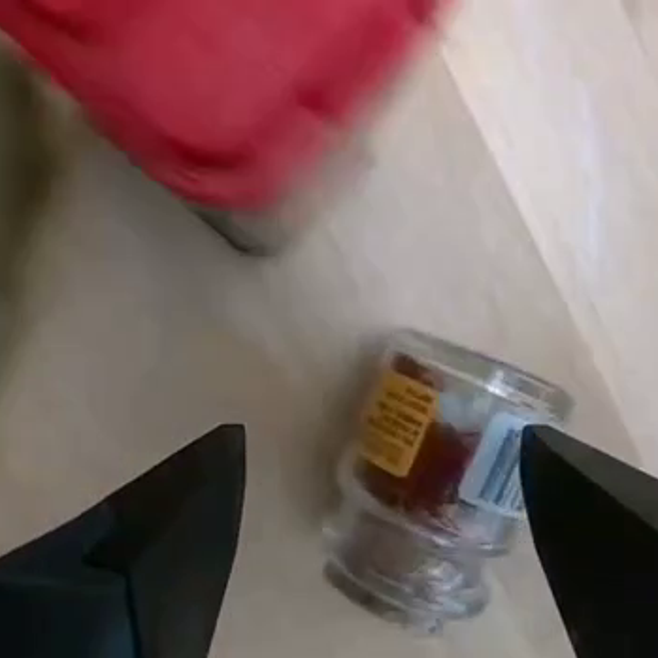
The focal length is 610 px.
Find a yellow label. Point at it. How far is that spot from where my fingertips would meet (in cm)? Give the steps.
Where the fingertips would meet: pixel (386, 446), depth ~ 10.9 cm
Yellow label: pixel (400, 411), depth ~ 12.9 cm
Forward = object depth - fingertip depth = 12.9 - 10.9 = 2.0 cm
Right of the fingertips ~ 0.5 cm
Down from the fingertips ~ -0.4 cm
Straight-line distance = sqrt(forward**2 + right**2 + down**2) = sqrt(2.0**2 + 0.5**2 + (-0.4)**2) = 2.1 cm
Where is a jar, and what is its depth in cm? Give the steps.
Location: (428, 515)
Edge pixels: (382, 613), (486, 356)
Size in the image = sqrt((486 - 382)**2 + (613 - 356)**2) = 277 px
Physical size ~ 6.0 cm
Depth = focal length * physical size / size in the image = 610 * 6.0 / 277 = 13.2 cm
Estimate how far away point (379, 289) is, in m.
0.151
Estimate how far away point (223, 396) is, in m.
0.150
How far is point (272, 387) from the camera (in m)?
0.151
